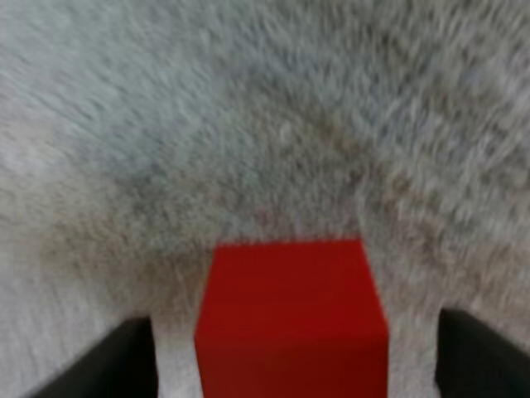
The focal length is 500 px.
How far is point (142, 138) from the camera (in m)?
0.119
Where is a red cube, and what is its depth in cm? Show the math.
Pixel: (290, 324)
Endpoints: (199, 318), (384, 318)
Span in the image = 384 − 199 = 185 px
Actual span ≈ 3.7 cm
Depth = focal length × actual span / span in the image = 500 × 3.7 / 185 = 10.0 cm
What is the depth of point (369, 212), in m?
0.128
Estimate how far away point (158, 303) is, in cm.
14.1
